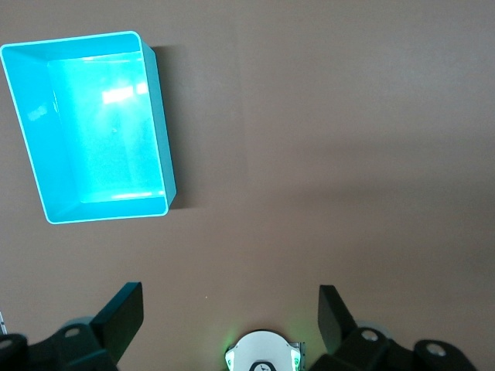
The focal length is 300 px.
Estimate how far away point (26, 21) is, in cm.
57.8
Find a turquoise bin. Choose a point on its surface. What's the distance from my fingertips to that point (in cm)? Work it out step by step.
Where the fingertips would meet: at (231, 302), depth ≈ 16.4 cm
Turquoise bin: at (166, 147), depth ≈ 61.2 cm
Ahead = object depth - fingertip depth = 61.2 - 16.4 = 44.8 cm
Right of the fingertips ≈ -16.0 cm
Down from the fingertips ≈ -14.7 cm
Straight-line distance = √(ahead² + right² + down²) = √(44.8² + (-16.0)² + (-14.7)²) = 49.8 cm
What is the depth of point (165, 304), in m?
0.732
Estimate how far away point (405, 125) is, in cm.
61.3
